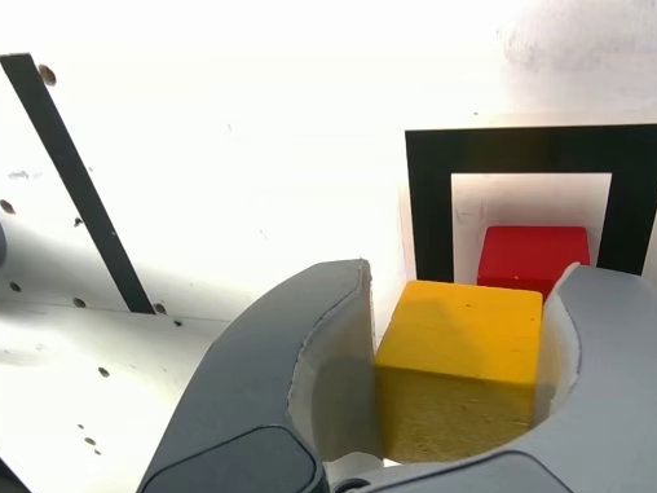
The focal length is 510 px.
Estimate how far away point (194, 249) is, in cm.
27.2
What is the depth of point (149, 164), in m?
0.247
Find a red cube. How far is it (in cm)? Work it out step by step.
Position in the image: (530, 255)
Edge pixels: (480, 261), (587, 263)
Apparent span = √((587 − 480)² + (263 − 261)²) = 107 px
True span ≈ 3.9 cm
Distance = focal length × true span ÷ apparent span = 510 × 3.9 ÷ 107 = 18.6 cm
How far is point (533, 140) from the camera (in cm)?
19.0
